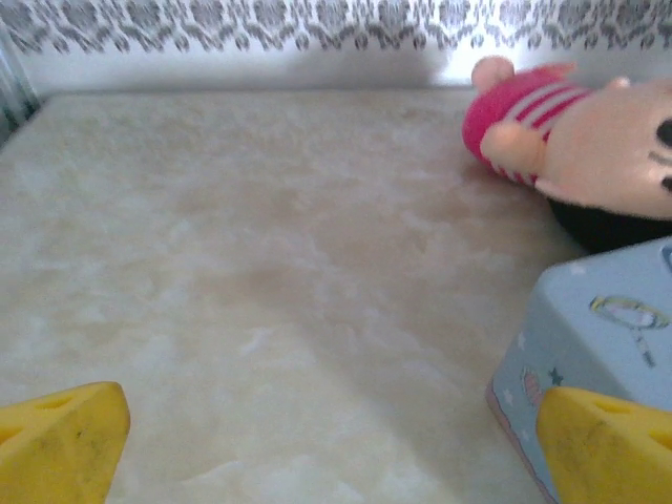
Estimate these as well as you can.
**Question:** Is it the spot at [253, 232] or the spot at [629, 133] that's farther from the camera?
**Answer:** the spot at [253, 232]

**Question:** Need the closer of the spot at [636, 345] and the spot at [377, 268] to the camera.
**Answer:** the spot at [636, 345]

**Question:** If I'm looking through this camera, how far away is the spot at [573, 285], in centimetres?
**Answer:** about 13.7 cm

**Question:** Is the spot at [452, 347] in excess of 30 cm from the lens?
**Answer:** nope

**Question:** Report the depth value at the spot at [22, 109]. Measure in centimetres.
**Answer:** about 42.2 cm

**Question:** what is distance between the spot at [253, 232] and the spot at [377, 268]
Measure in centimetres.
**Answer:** about 8.4 cm

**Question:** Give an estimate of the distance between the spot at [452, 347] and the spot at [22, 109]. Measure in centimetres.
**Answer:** about 47.9 cm

